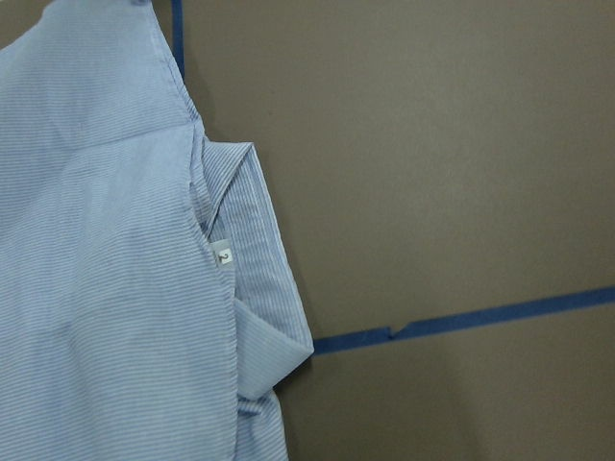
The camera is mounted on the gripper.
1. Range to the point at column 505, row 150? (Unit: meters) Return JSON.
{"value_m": 0.311}
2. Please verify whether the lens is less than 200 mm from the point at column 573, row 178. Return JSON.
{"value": false}
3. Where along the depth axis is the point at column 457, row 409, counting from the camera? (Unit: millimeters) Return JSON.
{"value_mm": 258}
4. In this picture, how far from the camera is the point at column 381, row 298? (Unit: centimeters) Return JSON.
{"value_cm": 28.6}
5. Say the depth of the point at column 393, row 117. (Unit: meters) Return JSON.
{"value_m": 0.333}
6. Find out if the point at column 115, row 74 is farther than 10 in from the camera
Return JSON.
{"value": true}
